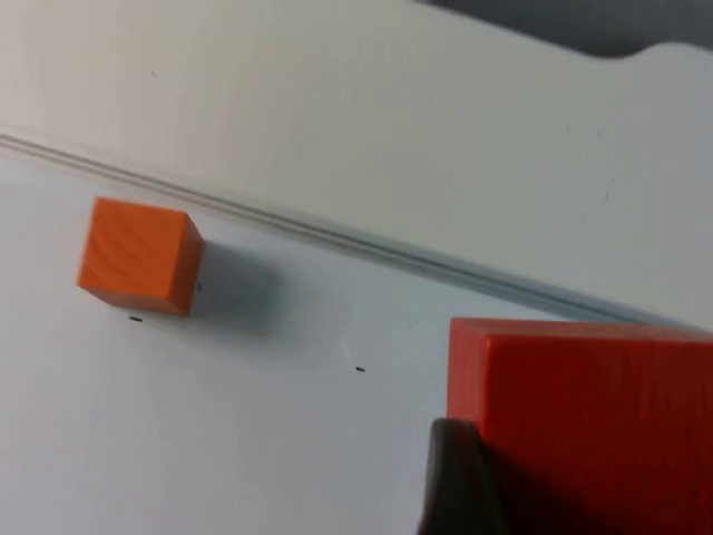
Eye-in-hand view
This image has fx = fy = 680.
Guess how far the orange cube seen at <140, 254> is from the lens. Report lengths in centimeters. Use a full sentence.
Measured from the camera, the orange cube seen at <140, 254> is 35.9 cm away.
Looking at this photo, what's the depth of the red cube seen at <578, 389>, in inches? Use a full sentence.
The red cube seen at <578, 389> sits 4.2 in from the camera.
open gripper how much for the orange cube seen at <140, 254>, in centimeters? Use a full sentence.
The physical width of the orange cube seen at <140, 254> comes out to 6.6 cm.
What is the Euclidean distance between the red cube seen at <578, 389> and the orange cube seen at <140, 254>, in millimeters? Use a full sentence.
The estimated distance from the orange cube seen at <140, 254> to the red cube seen at <578, 389> is 296 mm.
